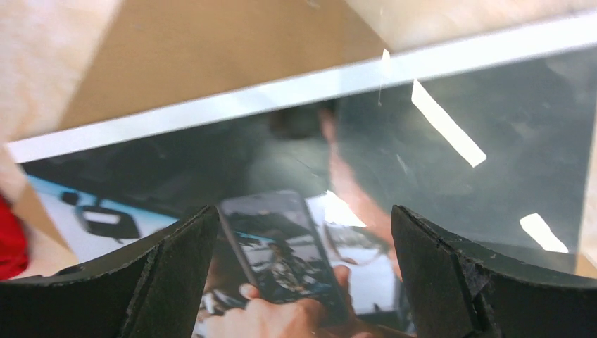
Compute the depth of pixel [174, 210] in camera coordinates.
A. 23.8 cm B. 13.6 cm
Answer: A. 23.8 cm
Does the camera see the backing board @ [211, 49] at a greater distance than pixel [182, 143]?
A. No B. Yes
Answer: A. No
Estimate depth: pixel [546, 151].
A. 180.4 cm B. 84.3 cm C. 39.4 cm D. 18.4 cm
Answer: D. 18.4 cm
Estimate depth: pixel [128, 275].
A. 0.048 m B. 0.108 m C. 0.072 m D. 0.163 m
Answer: C. 0.072 m
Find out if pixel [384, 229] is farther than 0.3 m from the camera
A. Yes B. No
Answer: B. No
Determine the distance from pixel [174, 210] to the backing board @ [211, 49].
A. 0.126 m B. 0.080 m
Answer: A. 0.126 m
